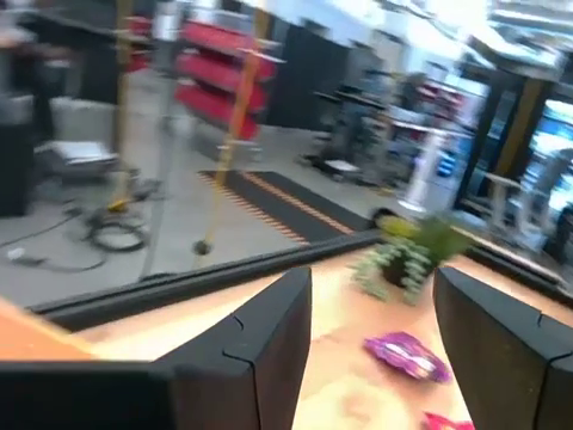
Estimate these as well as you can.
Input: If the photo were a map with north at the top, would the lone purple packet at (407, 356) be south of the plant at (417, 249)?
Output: Yes
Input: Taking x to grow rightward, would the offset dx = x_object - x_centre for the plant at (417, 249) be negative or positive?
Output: Positive
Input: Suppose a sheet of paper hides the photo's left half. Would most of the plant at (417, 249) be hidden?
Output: No
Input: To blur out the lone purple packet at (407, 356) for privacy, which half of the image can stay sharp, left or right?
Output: Left
